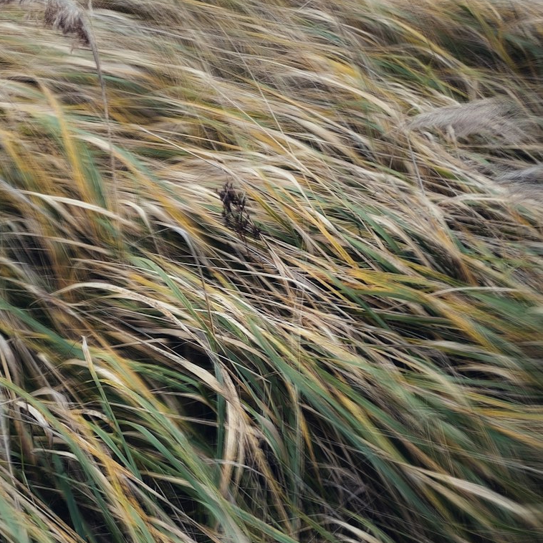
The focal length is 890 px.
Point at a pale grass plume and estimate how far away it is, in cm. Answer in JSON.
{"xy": [474, 119], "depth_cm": 189.2}
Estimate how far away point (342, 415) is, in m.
1.49
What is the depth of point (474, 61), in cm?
239.9
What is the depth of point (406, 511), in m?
1.44
